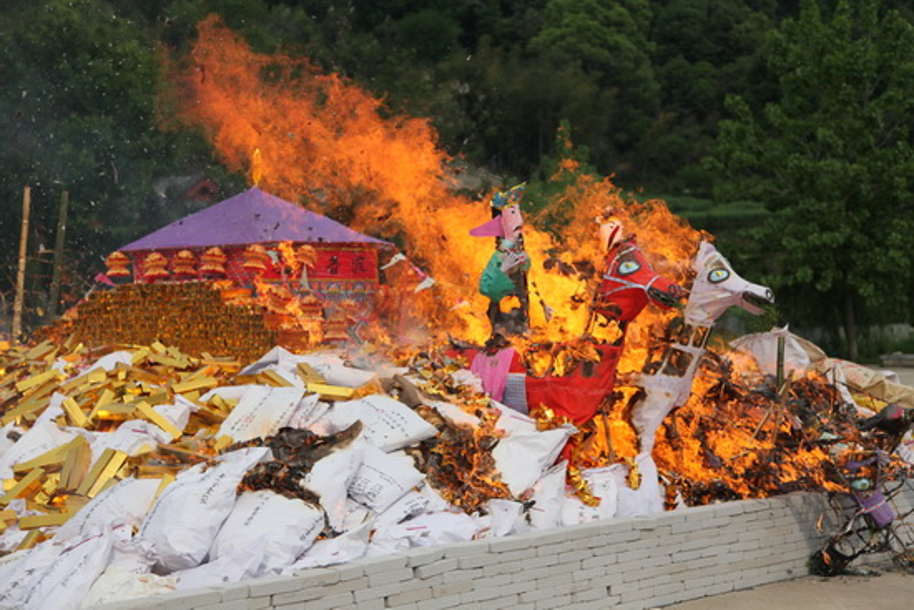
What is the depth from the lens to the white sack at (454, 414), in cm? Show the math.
Edge pixels: (429, 401), (477, 427)
Actual size across the view ≈ 35.5 cm
Size in pixels = √((477 - 429)² + (427 - 401)²) = 55 px
Focal length ≈ 1260 px
Depth = focal length · actual size / size in pixels = 1260 · 35.5 / 55 = 813.3 cm
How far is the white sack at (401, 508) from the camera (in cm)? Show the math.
Edge pixels: (374, 524), (429, 498)
Actual size across the view ≈ 33.0 cm
Size in pixels = √((429 - 374)² + (524 - 498)²) = 61 px
Depth = focal length · actual size / size in pixels = 1260 · 33.0 / 61 = 681.6 cm
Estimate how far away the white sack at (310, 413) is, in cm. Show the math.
Edge pixels: (316, 394), (296, 428)
Actual size across the view ≈ 24.5 cm
Size in pixels = √((316 - 296)² + (428 - 394)²) = 39 px
Depth = focal length · actual size / size in pixels = 1260 · 24.5 / 39 = 791.5 cm
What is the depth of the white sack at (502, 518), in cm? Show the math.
Edge pixels: (479, 518), (525, 518)
Actual size across the view ≈ 26.2 cm
Size in pixels = 525 - 479 = 46 px
Depth = focal length · actual size / size in pixels = 1260 · 26.2 / 46 = 717.7 cm
